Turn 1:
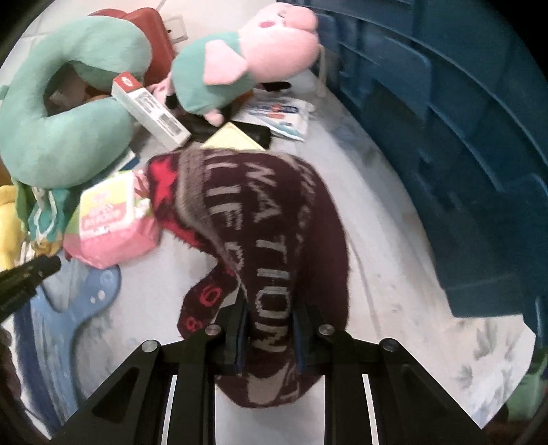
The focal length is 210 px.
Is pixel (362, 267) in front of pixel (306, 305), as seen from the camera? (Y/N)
N
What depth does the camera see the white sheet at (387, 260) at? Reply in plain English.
It's roughly 17.5 cm from the lens.
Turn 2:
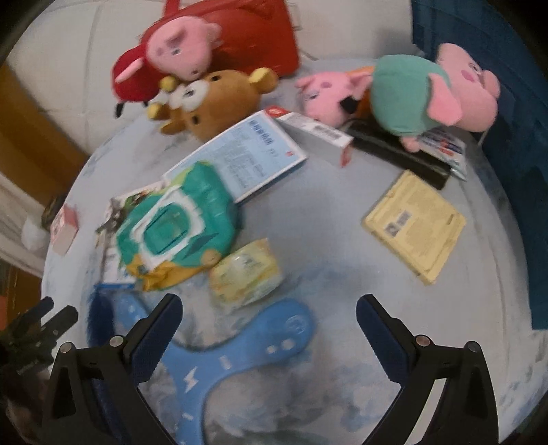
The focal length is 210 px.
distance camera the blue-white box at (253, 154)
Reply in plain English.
The camera is 24.9 cm from the blue-white box at (253, 154).
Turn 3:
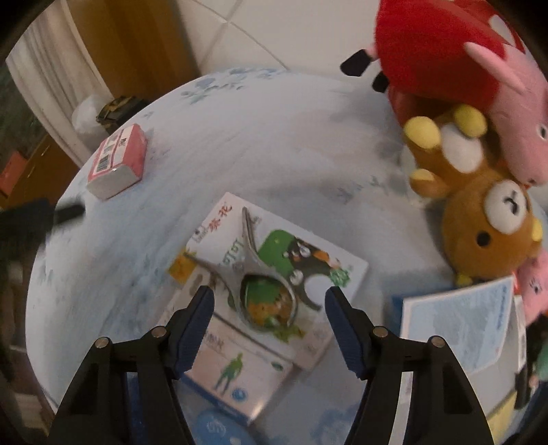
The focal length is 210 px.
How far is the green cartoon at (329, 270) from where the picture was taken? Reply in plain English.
Approximately 16.9 cm.
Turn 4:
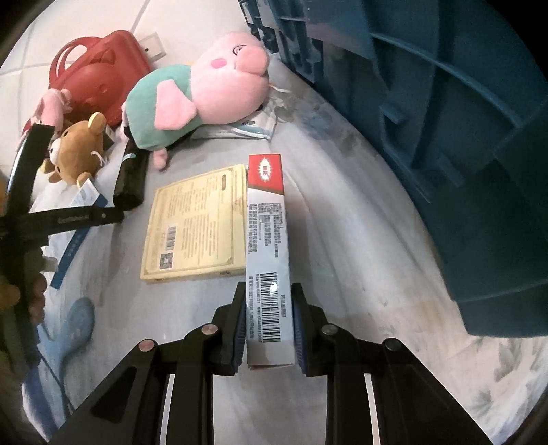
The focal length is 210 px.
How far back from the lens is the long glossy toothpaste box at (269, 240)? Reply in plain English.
That's 11.5 cm.
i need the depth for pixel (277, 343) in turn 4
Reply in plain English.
9.4 cm from the camera.
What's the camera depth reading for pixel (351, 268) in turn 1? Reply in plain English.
Somewhere near 17.6 cm.
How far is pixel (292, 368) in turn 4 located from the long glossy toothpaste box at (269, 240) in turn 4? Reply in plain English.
I get 8.7 cm.
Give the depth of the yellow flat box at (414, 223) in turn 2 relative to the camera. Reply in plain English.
Looks like 18.7 cm.
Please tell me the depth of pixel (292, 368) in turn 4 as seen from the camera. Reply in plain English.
I'd estimate 11.9 cm.
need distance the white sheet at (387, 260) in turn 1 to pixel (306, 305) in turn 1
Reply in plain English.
About 12.5 cm apart.
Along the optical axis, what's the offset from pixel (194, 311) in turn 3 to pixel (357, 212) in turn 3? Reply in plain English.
11.6 cm farther.
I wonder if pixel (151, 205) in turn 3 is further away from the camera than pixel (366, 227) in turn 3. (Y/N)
Y
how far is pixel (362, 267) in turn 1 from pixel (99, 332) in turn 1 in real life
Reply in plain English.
Approximately 29.1 cm.
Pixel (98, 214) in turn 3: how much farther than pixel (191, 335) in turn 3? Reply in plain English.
I'd say 17.5 cm.
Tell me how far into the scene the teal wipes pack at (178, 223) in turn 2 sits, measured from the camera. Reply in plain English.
The camera is 21.2 cm from the teal wipes pack at (178, 223) in turn 2.
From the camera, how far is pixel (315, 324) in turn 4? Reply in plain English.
8.4 cm or so.
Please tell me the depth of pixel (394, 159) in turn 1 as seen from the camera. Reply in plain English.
Approximately 17.2 cm.
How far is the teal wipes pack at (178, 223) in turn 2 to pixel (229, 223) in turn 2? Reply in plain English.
The distance is about 5.7 cm.
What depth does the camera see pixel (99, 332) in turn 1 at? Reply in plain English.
I'd estimate 16.4 cm.
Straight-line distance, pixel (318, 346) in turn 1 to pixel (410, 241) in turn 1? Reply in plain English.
Around 16.9 cm, point to point.
